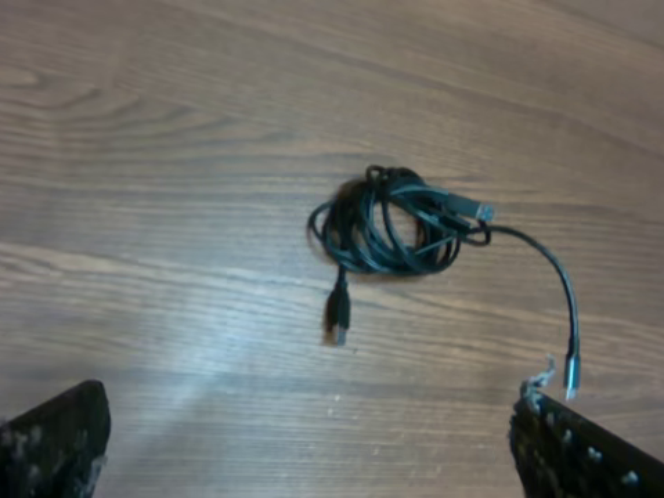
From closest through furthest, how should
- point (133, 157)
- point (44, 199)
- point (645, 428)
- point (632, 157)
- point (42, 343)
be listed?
point (42, 343) < point (44, 199) < point (133, 157) < point (645, 428) < point (632, 157)

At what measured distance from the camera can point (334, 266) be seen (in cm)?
35.1

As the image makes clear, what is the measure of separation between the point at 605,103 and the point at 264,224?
44.6 cm

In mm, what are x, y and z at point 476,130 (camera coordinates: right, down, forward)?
(141, -116, 445)

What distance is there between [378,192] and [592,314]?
25.9cm

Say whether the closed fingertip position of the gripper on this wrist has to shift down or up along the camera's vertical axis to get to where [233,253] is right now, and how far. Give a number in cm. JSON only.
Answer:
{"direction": "up", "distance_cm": 3.0}

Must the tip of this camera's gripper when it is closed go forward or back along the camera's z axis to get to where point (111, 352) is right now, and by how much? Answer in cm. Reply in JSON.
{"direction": "forward", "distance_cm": 18.3}

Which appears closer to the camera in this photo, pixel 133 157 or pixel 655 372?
pixel 133 157

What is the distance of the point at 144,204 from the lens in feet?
1.014

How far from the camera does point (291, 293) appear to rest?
33.2cm

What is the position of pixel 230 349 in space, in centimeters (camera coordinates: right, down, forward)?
(-7.0, 6.9, 30.7)

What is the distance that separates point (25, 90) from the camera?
0.298 metres

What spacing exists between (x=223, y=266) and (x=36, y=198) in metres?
0.128

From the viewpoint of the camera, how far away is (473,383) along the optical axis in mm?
372

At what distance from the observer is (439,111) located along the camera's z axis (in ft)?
1.422

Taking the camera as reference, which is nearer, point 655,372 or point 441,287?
point 441,287

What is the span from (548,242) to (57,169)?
424 millimetres

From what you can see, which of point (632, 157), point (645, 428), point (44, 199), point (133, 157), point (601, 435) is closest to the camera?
point (601, 435)

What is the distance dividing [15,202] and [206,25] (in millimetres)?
201

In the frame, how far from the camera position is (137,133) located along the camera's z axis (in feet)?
1.048

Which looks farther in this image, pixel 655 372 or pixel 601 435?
pixel 655 372

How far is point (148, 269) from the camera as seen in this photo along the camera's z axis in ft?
0.982

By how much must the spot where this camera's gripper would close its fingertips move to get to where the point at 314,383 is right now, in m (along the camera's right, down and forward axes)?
(-0.009, 0.063, 0.227)

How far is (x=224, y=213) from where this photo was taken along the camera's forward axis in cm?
32.9

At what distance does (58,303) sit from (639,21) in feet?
2.453

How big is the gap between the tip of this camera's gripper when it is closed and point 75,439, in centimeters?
4.6

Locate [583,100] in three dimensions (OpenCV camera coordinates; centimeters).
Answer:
(28.7, -17.0, 52.0)
